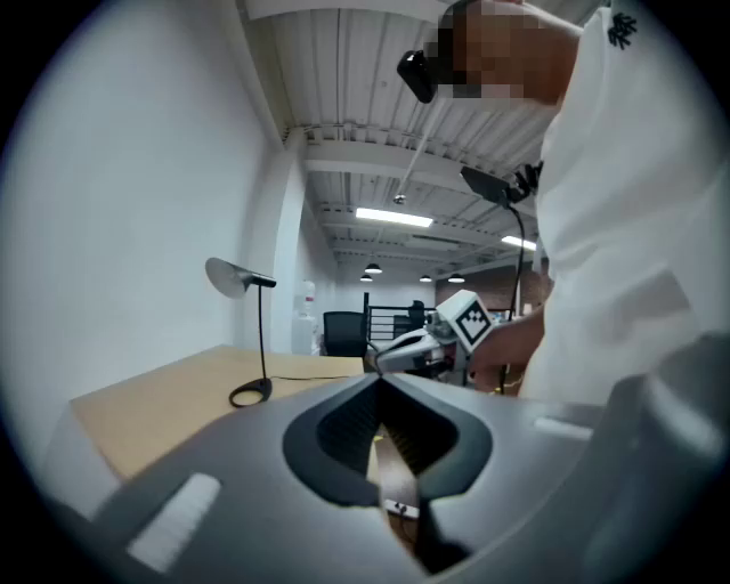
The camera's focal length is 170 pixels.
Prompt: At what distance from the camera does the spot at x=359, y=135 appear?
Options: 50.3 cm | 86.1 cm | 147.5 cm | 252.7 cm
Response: 147.5 cm

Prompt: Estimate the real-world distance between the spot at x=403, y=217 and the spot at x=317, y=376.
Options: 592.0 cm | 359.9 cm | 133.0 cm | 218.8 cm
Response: 218.8 cm

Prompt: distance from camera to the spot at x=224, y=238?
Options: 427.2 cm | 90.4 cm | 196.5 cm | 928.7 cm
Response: 90.4 cm

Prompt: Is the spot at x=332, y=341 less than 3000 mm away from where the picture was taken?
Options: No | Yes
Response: Yes

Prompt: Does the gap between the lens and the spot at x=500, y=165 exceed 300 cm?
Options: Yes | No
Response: No

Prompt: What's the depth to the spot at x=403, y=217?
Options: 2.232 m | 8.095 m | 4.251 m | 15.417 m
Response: 2.232 m

